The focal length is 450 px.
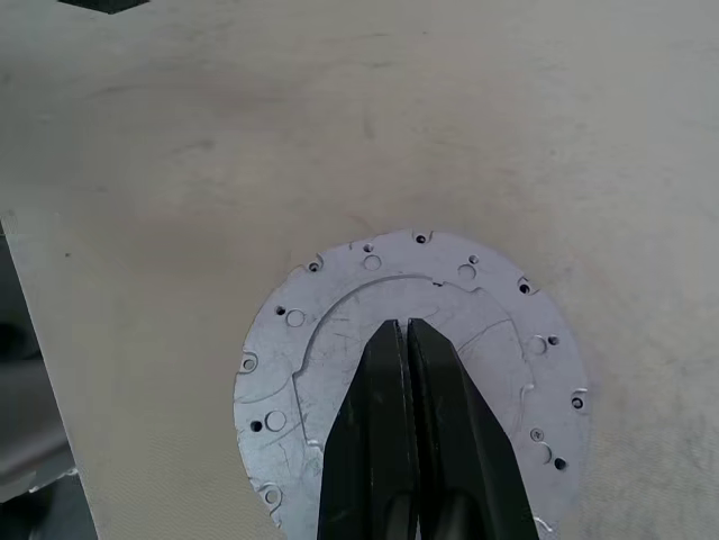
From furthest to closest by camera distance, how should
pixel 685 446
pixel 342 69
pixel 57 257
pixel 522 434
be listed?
pixel 342 69, pixel 57 257, pixel 685 446, pixel 522 434

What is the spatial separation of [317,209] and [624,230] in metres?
0.12

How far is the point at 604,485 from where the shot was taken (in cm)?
12.7

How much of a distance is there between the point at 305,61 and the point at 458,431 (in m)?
0.20

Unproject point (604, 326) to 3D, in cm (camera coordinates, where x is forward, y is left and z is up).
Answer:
(14.9, -8.4, -2.0)

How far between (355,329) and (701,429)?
11.3 centimetres

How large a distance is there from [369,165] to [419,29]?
90 mm

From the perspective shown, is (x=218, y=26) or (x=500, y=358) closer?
(x=500, y=358)

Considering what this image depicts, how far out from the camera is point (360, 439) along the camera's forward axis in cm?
6.7

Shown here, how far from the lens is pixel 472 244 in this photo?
0.395 feet

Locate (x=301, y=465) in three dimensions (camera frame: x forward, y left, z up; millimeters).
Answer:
(96, 12, -43)

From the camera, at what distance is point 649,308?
0.498 feet

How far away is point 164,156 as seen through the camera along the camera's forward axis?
0.616 ft

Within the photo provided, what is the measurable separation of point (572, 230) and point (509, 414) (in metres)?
0.09

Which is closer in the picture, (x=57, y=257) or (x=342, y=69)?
(x=57, y=257)

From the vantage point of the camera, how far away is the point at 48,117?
201mm

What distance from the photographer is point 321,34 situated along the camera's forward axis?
22.0 centimetres

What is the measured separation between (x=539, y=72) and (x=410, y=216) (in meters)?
0.10

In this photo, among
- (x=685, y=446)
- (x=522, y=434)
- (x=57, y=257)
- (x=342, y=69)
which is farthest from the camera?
(x=342, y=69)

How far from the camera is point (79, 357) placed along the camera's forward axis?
0.489 ft

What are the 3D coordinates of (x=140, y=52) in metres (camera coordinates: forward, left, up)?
(0.217, 0.109, 0.108)

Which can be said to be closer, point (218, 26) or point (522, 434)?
point (522, 434)

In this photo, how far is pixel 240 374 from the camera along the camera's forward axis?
10.8 centimetres
